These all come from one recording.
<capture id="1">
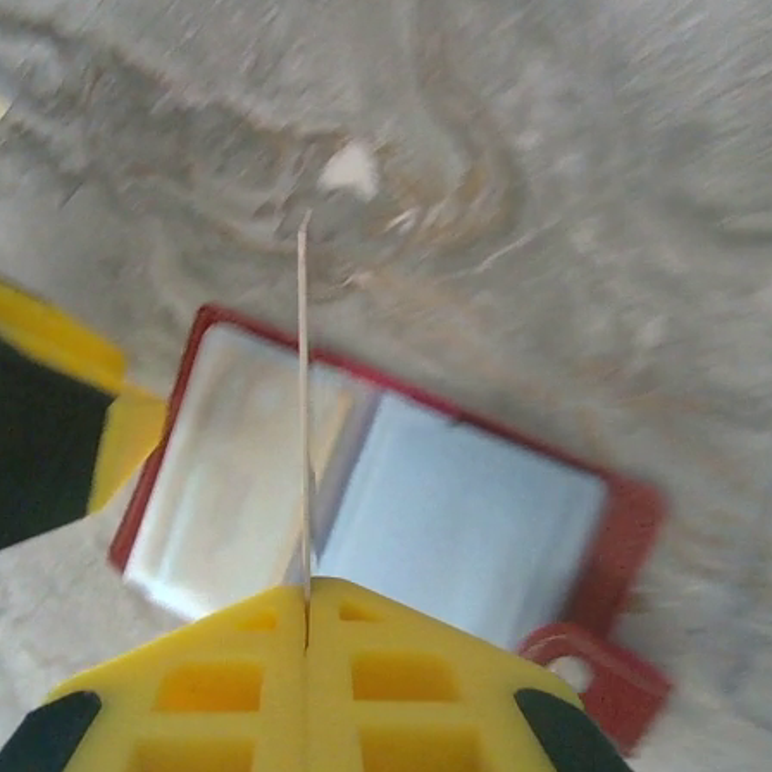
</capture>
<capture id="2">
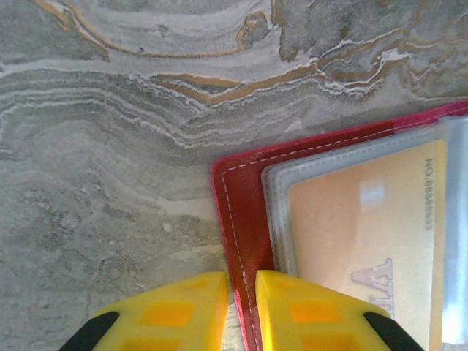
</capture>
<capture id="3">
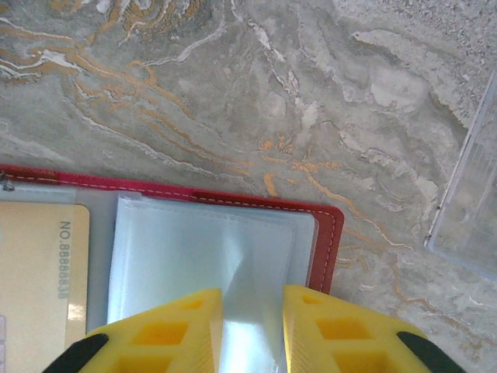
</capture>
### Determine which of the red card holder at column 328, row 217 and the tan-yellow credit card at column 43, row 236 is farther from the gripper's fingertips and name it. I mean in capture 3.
the tan-yellow credit card

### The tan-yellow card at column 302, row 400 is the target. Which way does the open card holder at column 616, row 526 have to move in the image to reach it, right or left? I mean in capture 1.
left

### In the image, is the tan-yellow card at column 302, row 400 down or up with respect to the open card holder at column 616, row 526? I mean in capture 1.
up

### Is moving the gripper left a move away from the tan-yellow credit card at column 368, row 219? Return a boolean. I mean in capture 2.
true

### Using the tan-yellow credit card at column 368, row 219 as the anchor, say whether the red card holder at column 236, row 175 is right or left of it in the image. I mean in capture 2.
left

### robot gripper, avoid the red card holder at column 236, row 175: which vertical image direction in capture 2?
down

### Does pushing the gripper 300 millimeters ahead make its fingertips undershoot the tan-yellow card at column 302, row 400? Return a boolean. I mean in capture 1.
false

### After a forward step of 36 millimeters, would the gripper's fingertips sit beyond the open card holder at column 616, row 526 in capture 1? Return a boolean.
false

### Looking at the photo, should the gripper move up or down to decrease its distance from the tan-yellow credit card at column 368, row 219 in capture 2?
up

